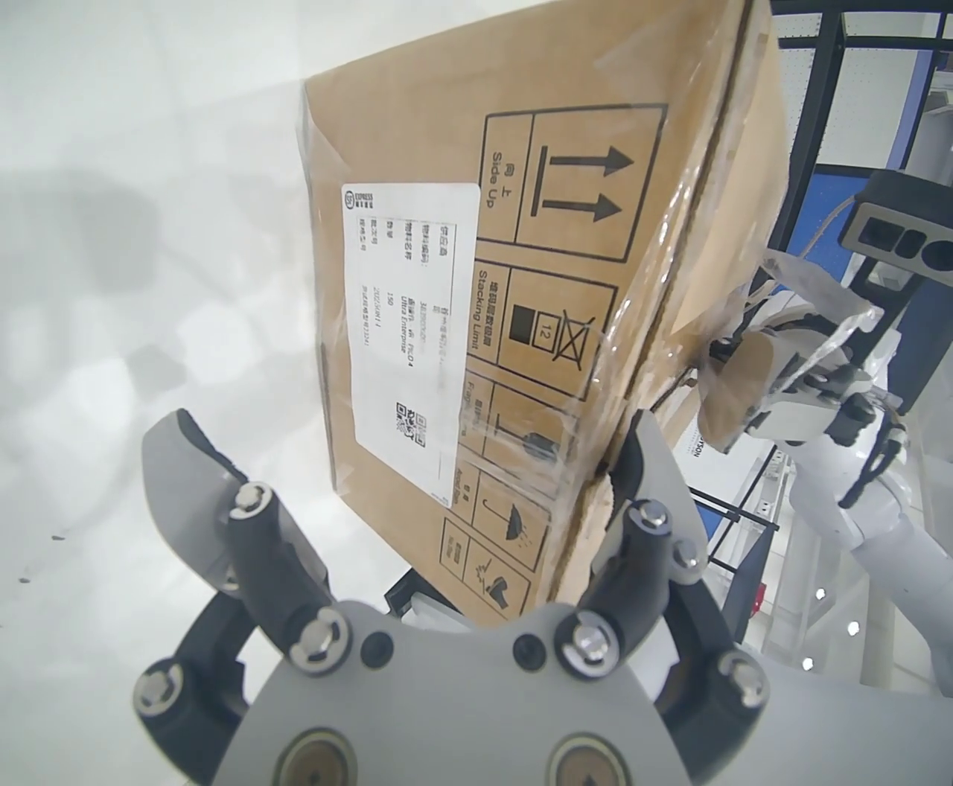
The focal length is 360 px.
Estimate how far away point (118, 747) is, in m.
0.184
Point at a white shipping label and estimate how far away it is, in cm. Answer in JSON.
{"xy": [408, 236], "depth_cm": 12.2}
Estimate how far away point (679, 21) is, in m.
0.060
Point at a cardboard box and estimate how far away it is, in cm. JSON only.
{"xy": [593, 154], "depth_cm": 7.8}
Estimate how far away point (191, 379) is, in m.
0.150
